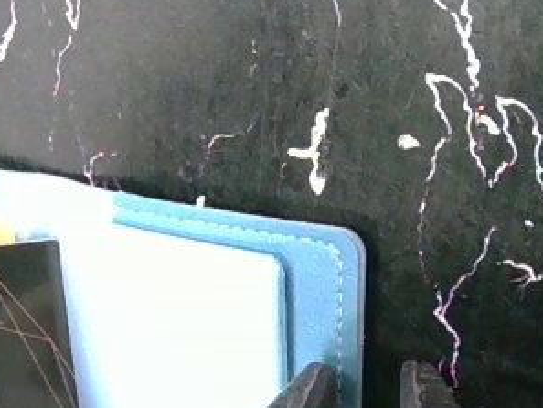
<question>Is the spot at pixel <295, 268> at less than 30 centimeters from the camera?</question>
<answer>Yes</answer>
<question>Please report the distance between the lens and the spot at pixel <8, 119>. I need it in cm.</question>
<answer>19.9 centimeters</answer>
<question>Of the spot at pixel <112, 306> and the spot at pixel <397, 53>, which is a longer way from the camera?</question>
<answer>The spot at pixel <112, 306></answer>
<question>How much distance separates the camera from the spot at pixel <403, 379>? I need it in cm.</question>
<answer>14.3 centimeters</answer>
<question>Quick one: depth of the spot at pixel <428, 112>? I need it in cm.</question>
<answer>13.5 centimeters</answer>
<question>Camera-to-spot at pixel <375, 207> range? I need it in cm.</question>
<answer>14.5 centimeters</answer>
